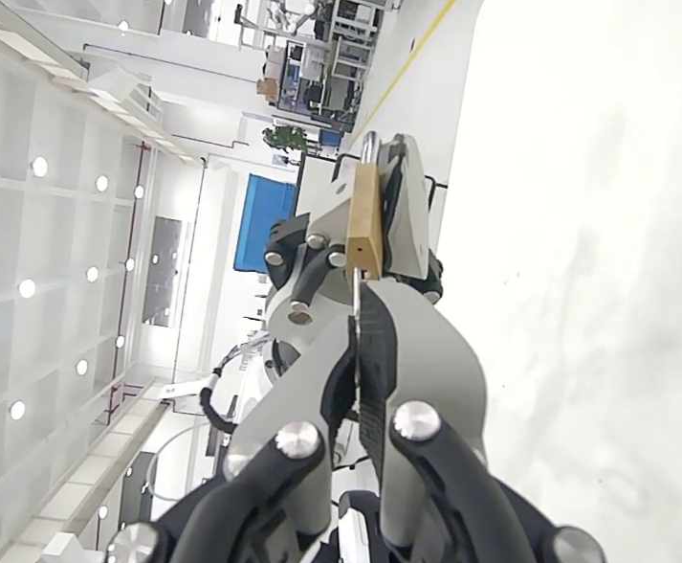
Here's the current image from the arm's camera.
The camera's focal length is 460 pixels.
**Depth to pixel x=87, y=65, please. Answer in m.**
Approximately 4.468 metres.

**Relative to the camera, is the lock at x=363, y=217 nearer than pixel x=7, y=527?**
Yes.

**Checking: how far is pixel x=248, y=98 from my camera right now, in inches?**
Approximately 211.7 inches.

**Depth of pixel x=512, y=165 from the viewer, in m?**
Approximately 0.455 metres.

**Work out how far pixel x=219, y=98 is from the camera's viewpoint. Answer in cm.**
Approximately 521.5 centimetres.

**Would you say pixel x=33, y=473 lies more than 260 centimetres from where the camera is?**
Yes.

